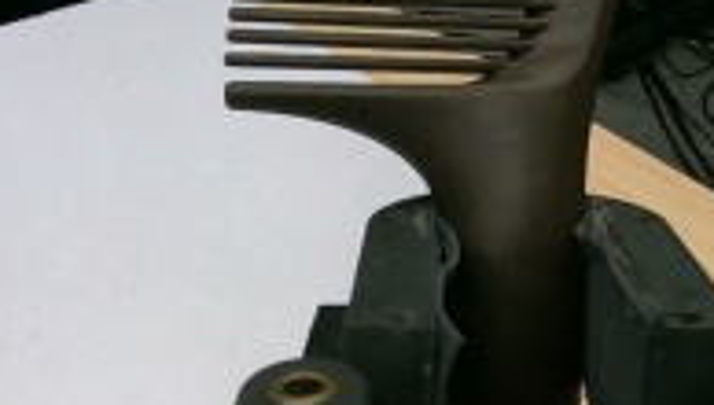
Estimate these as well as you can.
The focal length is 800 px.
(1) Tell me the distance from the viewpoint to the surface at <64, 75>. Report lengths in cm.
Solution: 48.1
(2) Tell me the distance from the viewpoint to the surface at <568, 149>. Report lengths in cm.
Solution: 9.4
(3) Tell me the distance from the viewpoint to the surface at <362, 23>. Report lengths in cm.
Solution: 9.8
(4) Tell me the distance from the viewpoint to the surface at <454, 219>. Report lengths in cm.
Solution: 9.6
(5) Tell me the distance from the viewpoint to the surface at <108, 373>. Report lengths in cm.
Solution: 31.8
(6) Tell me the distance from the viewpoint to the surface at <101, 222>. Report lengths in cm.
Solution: 38.5
